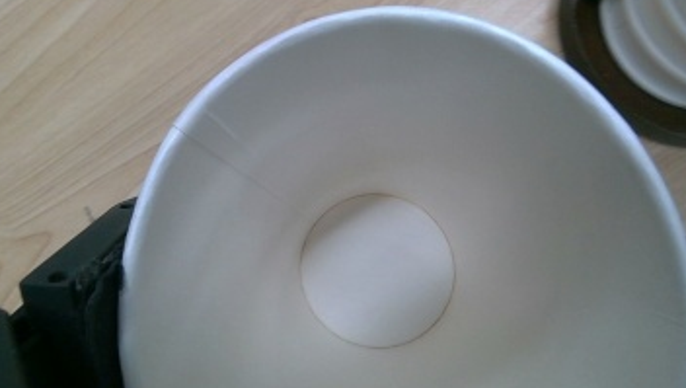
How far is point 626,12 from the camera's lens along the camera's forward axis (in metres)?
0.155

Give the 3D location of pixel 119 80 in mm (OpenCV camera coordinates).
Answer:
(-99, -50, 183)

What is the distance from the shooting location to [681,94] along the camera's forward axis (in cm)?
15.9

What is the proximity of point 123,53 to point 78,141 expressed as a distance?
0.044 meters

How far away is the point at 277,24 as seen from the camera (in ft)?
0.611

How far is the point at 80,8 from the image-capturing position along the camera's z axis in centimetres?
18.9

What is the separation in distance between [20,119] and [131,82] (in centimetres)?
5.3

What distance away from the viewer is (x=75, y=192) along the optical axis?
17.6cm

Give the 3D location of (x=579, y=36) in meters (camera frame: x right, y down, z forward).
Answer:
(0.093, -0.062, 0.173)

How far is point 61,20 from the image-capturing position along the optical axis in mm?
188

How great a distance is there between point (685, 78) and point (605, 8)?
3.9 cm

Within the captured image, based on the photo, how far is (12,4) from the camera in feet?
0.623

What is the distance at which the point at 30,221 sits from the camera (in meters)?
0.174

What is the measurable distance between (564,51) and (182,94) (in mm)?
163

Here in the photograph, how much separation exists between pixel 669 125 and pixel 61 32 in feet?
0.846

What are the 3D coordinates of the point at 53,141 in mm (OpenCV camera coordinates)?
(-128, -23, 180)

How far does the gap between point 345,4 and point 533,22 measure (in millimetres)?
80

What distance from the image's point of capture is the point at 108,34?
187mm
